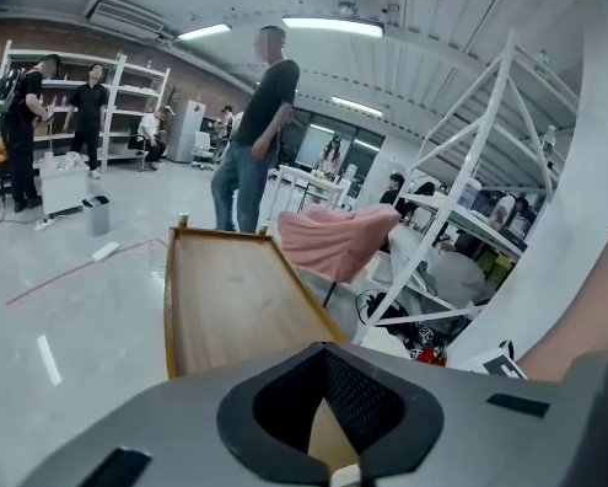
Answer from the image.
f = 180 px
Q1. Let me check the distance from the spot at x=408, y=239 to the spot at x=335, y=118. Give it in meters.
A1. 4.618

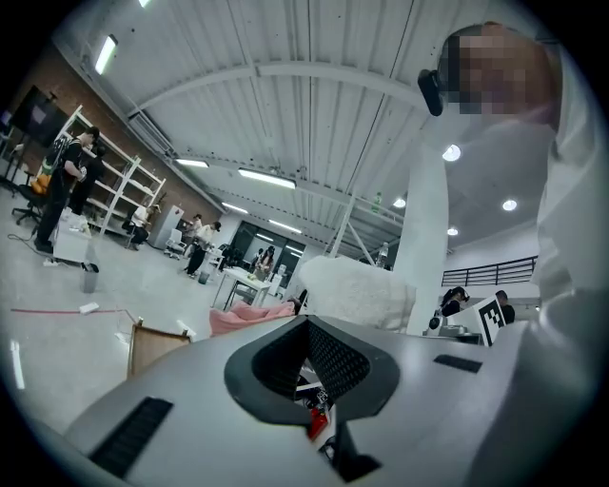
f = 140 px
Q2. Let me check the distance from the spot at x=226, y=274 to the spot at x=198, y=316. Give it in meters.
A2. 0.865

